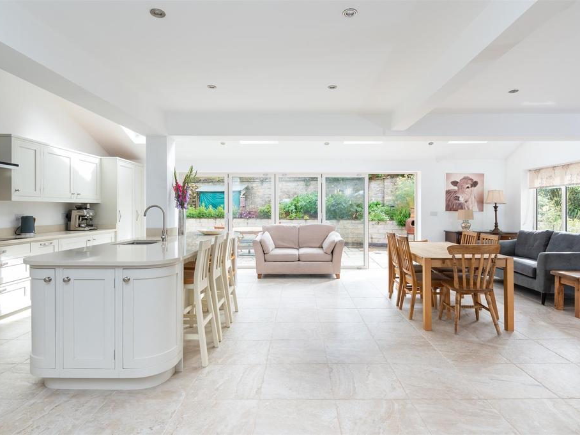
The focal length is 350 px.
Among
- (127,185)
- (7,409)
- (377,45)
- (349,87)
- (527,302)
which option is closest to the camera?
(7,409)

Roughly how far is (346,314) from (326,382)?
1656mm

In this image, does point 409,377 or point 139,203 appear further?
point 139,203

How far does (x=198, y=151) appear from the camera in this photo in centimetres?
694

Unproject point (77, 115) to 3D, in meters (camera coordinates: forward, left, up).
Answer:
(5.75, 3.40, 1.64)

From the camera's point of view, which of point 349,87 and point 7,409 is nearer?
point 7,409

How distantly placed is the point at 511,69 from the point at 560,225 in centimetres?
431

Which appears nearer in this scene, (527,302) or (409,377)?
(409,377)

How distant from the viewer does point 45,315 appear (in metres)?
2.41

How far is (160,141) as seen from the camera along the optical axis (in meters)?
4.79

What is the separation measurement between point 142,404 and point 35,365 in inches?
32.4

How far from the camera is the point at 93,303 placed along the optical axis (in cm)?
239

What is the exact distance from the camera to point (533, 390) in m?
2.33

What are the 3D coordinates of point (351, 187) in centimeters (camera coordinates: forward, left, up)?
(732, -129, 63)

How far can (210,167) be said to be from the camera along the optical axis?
738 centimetres

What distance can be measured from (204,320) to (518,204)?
6623 mm

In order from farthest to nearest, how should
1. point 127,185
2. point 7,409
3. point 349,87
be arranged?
1. point 127,185
2. point 349,87
3. point 7,409

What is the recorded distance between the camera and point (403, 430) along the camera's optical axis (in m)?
1.94

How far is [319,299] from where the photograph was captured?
4804 millimetres

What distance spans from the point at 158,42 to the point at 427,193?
6020mm

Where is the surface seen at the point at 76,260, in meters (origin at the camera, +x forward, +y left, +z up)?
(2.35, 1.39, -0.28)

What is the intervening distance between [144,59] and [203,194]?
14.9 feet

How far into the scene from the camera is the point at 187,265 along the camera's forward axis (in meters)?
3.51
